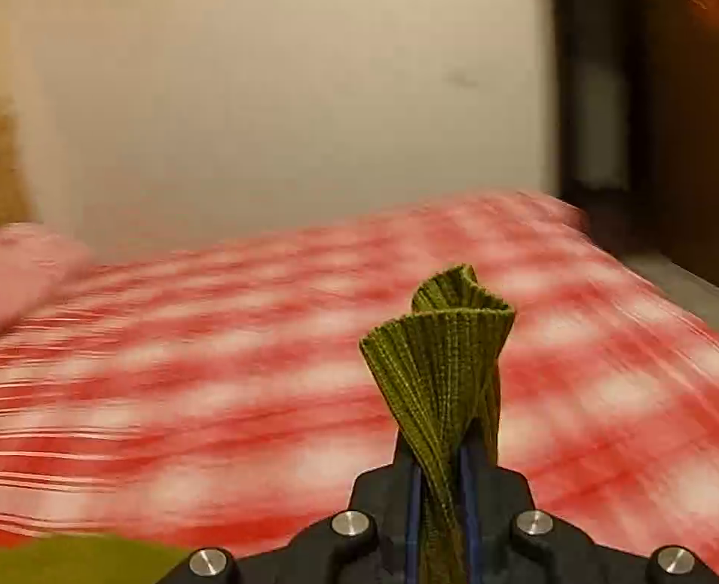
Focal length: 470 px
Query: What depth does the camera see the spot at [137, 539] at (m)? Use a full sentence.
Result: Seen from the camera, the spot at [137, 539] lies at a depth of 0.350 metres.
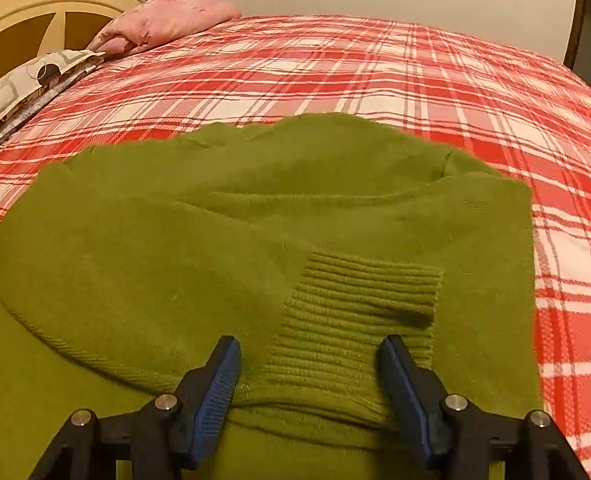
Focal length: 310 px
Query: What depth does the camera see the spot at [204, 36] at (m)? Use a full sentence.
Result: Seen from the camera, the spot at [204, 36] lies at a depth of 0.704 metres.
